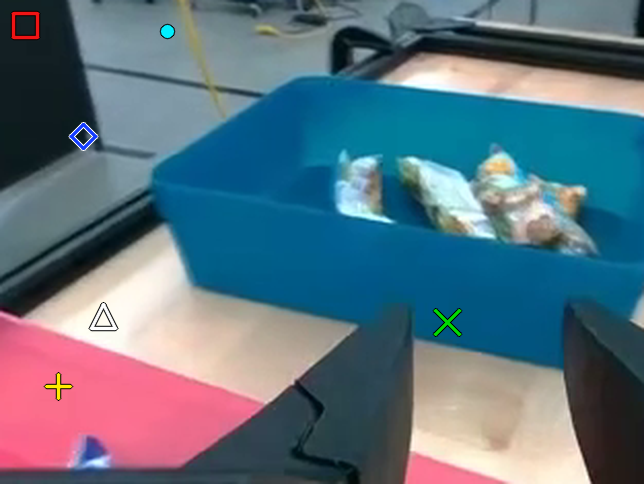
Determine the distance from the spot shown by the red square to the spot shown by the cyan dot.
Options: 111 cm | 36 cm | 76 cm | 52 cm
111 cm
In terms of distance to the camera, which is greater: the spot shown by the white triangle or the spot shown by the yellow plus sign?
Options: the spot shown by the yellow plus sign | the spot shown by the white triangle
the spot shown by the white triangle
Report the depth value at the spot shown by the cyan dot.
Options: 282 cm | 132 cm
282 cm
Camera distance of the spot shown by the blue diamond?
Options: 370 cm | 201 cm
201 cm
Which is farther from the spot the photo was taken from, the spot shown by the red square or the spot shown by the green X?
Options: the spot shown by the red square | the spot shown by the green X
the spot shown by the red square
